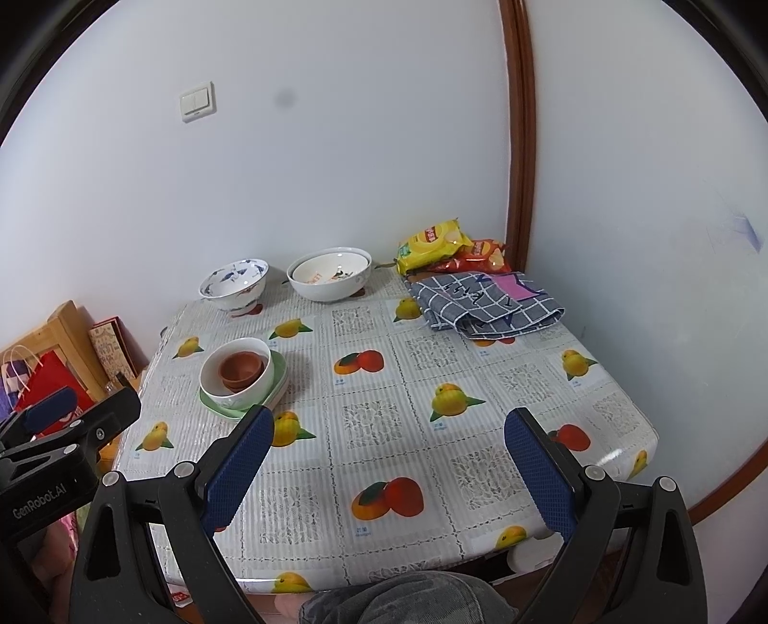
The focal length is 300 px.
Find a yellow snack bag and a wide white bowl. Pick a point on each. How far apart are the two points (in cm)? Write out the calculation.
Yellow snack bag: at (430, 246), depth: about 66.5 cm
Wide white bowl: at (331, 284), depth: about 58.5 cm
Offset in the image plane: about 23.5 cm
Depth offset = 66.5 - 58.5 = 8.0 cm
Distance = sqrt(offset in the image plane^2 + depth offset^2) = sqrt(23.5^2 + 8.0^2) = 24.8 cm
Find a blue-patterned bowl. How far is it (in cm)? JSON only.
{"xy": [233, 295], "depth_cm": 56.3}
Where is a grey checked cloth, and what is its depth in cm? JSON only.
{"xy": [478, 304], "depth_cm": 55.9}
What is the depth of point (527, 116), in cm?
56.9
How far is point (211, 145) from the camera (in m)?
0.504
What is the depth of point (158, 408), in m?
0.409
